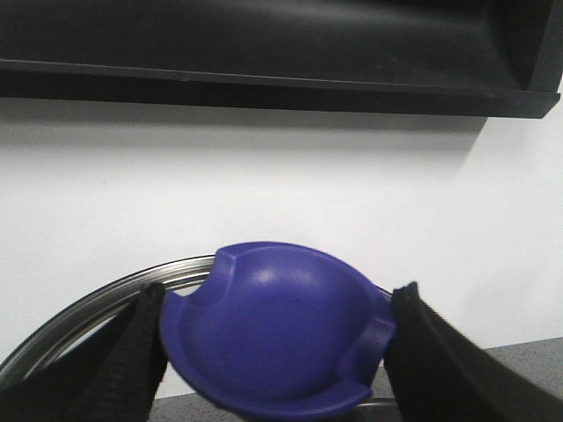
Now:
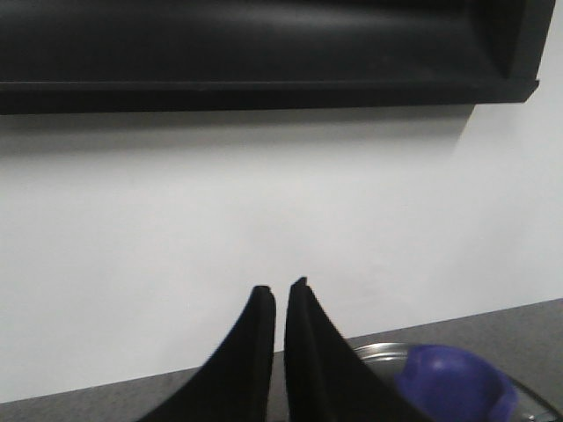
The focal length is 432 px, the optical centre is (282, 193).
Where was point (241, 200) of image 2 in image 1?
[226, 208]
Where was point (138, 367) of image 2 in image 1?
hidden
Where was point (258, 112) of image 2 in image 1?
[250, 112]
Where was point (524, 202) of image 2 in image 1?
[533, 229]
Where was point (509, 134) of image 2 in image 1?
[521, 154]
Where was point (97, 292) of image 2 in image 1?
[55, 303]
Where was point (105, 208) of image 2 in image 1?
[70, 209]
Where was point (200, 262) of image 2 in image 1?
hidden
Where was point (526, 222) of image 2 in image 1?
[534, 251]
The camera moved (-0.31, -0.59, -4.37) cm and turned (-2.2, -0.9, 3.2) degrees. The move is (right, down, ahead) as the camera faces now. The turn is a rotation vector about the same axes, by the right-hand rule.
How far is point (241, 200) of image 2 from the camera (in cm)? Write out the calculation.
Match in image 1: (226, 208)
Lens distortion: small
With the camera's turn undone = (226, 208) rotated by (2.2, 0.9, -3.2) degrees = (233, 194)
Parallax in x = 233 − 241 = -8 px, too small to triangulate
Estimated depth ≈ 43.6 cm
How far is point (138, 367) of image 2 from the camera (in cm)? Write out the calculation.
Match in image 1: hidden, so can't triangulate
Estimated depth ≈ 46.6 cm
